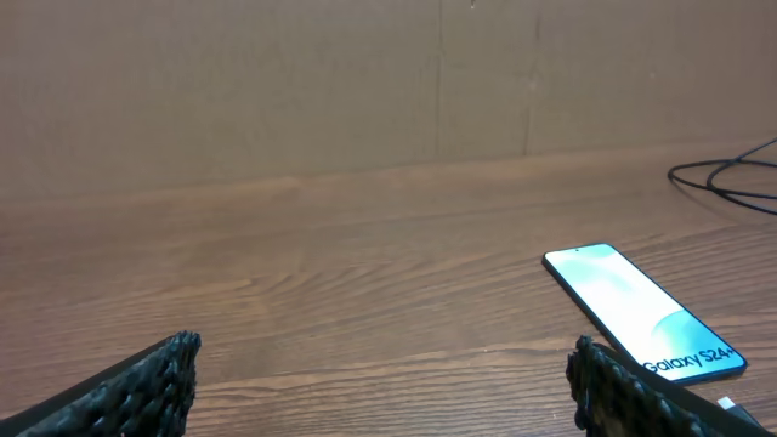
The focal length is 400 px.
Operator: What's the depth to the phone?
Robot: About 0.307 meters.
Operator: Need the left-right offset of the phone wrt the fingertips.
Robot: 0.200 meters right or so.
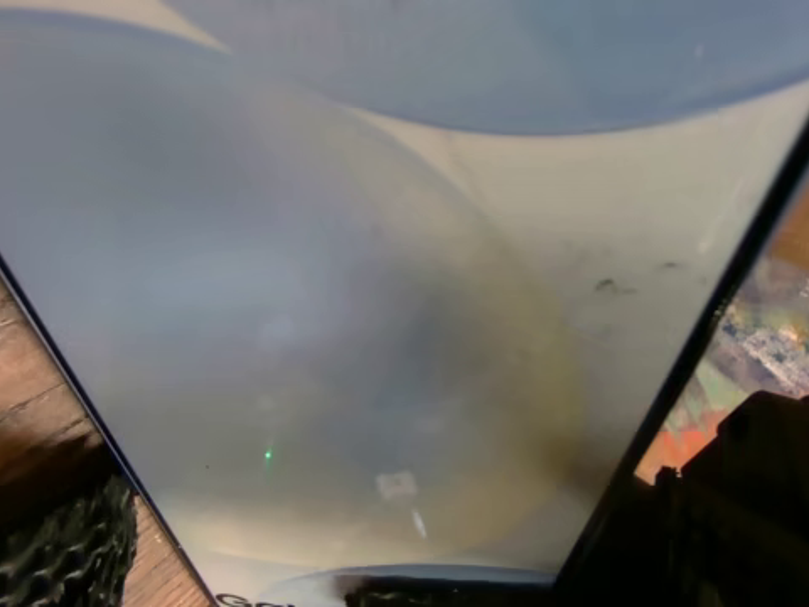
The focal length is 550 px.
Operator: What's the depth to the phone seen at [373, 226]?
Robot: About 0.059 meters.
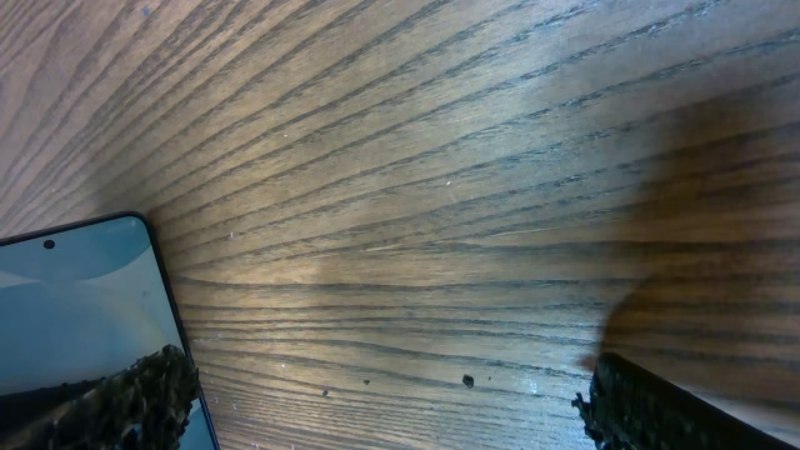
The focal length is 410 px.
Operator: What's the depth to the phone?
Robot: About 0.166 meters.
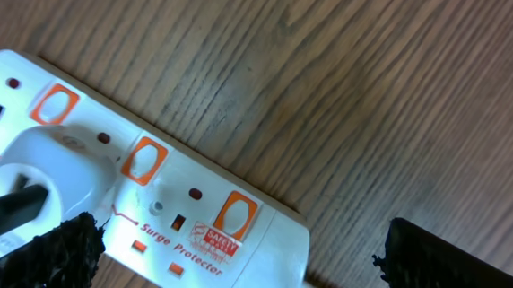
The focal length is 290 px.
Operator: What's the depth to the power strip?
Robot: About 0.145 meters.
